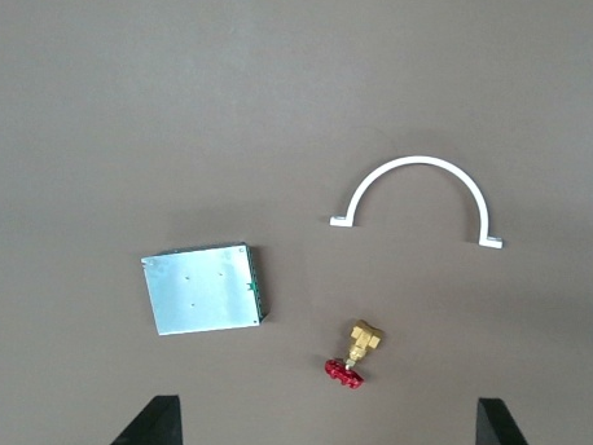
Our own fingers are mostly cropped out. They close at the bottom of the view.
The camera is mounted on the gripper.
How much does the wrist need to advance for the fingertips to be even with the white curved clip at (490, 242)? The white curved clip at (490, 242) is 40.7 centimetres ahead.
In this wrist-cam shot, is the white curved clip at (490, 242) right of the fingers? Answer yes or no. yes
